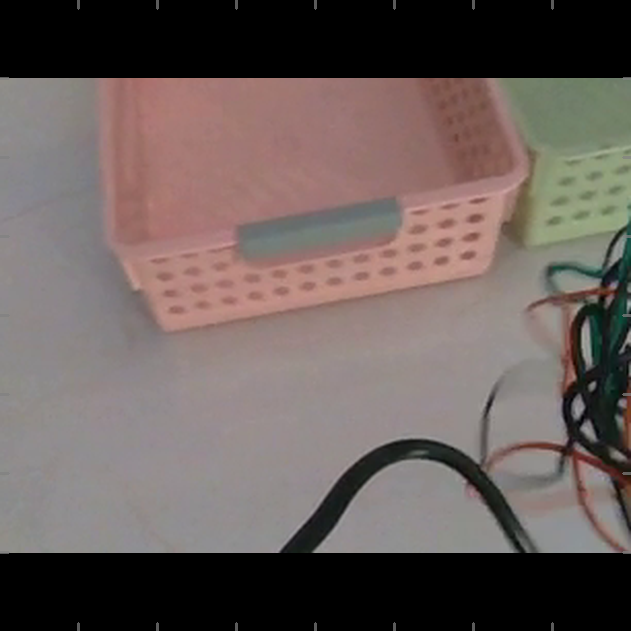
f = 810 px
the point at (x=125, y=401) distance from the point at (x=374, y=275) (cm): 15.2
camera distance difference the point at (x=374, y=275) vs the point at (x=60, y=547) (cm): 6.1
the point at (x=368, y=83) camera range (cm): 57.3
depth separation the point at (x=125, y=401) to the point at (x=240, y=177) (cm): 9.1
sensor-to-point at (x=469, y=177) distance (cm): 48.7
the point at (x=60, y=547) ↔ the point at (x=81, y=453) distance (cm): 5.4
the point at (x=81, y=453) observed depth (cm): 41.9
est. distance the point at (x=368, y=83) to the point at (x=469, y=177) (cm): 12.8
